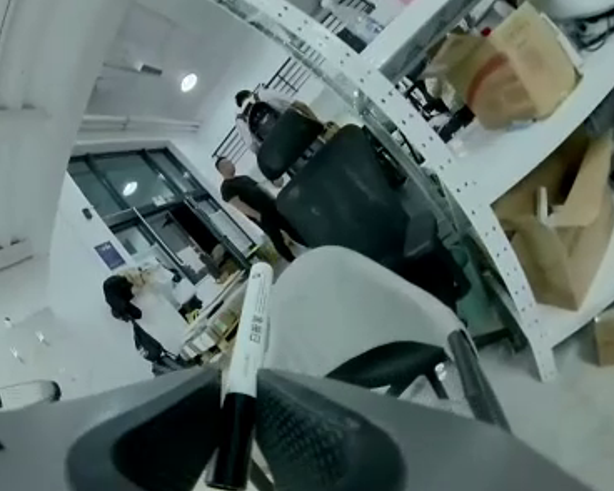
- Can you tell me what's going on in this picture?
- A tilted wide-angle view of a workspace shows a gripper in the foreground, chairs, metal shelving holding cardboard boxes, and people in the background.
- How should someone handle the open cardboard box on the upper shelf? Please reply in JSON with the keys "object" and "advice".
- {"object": "open cardboard box", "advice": "Support it from underneath with both hands and keep it level so nothing falls out of the open top."}
- How much further away from here is the point at [154, 221] than the point at [30, 256]? Answer in a sentence.
- The depth offset of the point at [154, 221] relative to the point at [30, 256] is 2.41 m.
- I'm checking: the chair at [371, 309] further than 1 m from the camera?
- No
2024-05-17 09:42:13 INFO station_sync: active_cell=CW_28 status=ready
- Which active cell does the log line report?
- The log line reports the active cell as CW_28.
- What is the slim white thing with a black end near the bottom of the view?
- It is a marker pen with a white body and a black cap.
